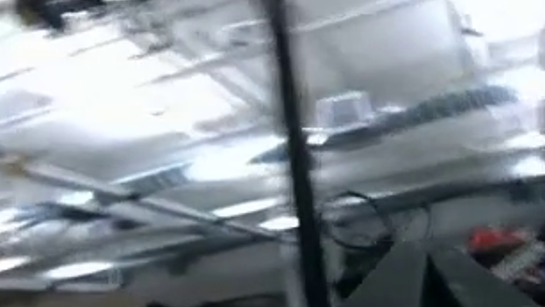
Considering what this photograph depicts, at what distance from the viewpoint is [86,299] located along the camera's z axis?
18.913 feet

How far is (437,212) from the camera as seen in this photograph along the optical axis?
4.967m

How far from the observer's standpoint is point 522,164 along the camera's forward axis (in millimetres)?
4679

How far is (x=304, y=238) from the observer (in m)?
0.824

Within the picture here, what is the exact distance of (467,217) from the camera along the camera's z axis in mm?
4843
